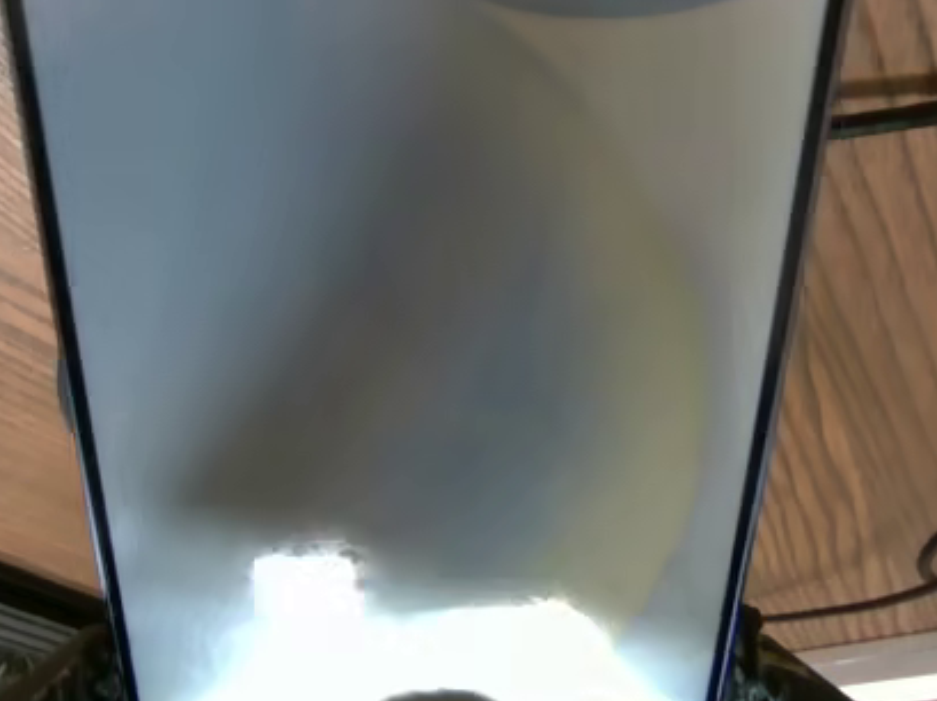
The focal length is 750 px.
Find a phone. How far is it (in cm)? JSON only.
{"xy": [424, 209], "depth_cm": 6.6}
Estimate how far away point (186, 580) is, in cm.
8.2
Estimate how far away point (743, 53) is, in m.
0.060
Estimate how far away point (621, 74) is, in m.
0.061
